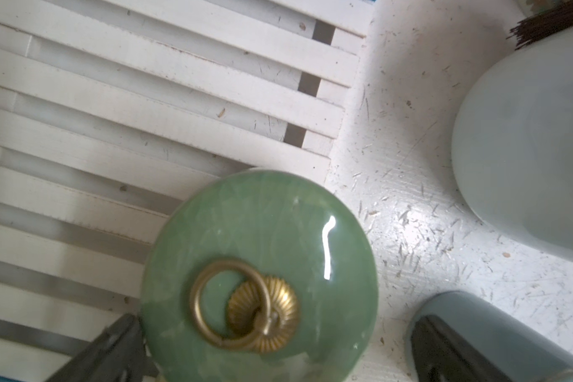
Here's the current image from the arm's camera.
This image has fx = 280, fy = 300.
Q: So how far away from us is the green jar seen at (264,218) in this picture? No need to be exact.
A: 9 cm
Q: In the wrist camera image, does the gripper need to move up or down to point straight at the green jar?
A: up
